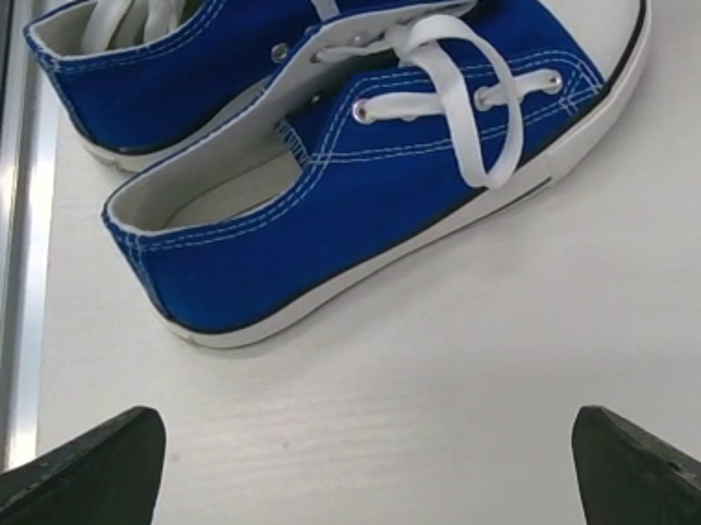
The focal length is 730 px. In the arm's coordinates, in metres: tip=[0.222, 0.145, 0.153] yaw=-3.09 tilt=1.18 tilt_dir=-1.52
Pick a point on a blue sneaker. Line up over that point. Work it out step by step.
Blue sneaker: at (509, 80)
Spot straight below the gripper: (368, 495)
Offset right in the picture ≈ 0.052 m
Offset up in the picture ≈ 0.150 m
Picture right, in the arm's axes = (cos(yaw), sin(yaw)) = (cos(-3.09), sin(-3.09)) = (-0.999, -0.052)
Picture up, in the arm's axes = (-sin(yaw), cos(yaw)) = (0.052, -0.999)
Move = offset right * picture right + offset up * picture up = 0.052 * (-0.999, -0.052) + 0.150 * (0.052, -0.999) = (-0.044, -0.153) m
New position = tip + move = (0.222, 0.145) + (-0.044, -0.153) = (0.178, -0.008) m
Length of the move = sqrt((-0.044)^2 + (-0.153)^2) = 0.159 m
Lined up to begin with (within 0.02 m)? 0.159 >= 0.02, so no
